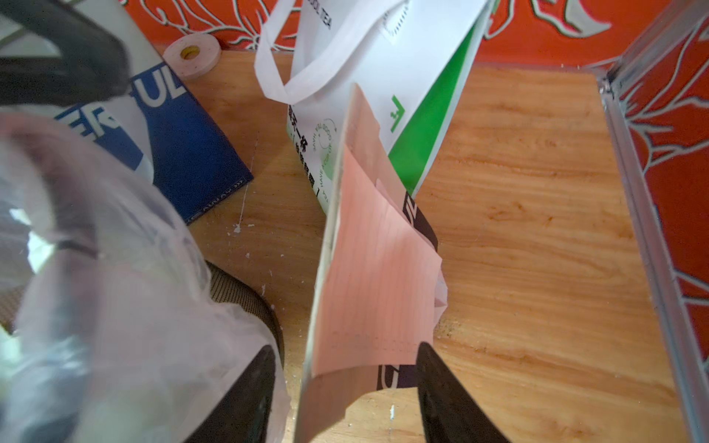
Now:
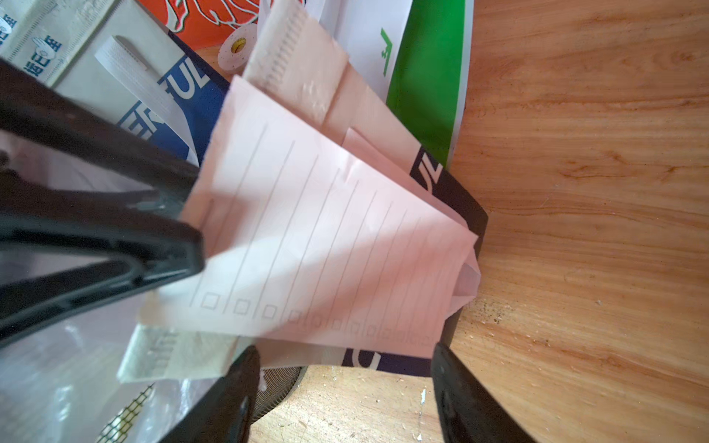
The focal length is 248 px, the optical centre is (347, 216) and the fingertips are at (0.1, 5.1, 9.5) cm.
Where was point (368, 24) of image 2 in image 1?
[379, 88]
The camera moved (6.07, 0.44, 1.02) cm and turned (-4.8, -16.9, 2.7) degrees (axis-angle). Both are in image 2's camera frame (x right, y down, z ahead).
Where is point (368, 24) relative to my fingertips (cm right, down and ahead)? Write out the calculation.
Same point in image 1: (379, 88)
Lens distortion: small
Without the rotation = (379, 88) rotated by (4.8, 16.9, -2.7) degrees = (455, 44)
Disparity in x = 455 − 368 = 87 px
Pixels from centre = 455 − 347 = 108 px
Depth = (focal length × move right − pixels from centre × move ahead) ÷ disparity = (248 × 6.07 − 108 × 1.02) ÷ 87 = (1505.36 − 110.16) ÷ 87 = 1395.2 ÷ 87 = 16.0 cm
Right of the camera ≈ 1.4 cm
Down from the camera ≈ -11.5 cm
Offset = (right, down, depth) − fingertips = (1.4, -11.5, 16.0) − (0.1, 5.1, 9.5) = (1.3, -16.6, 6.5) cm
Between the fingers? no
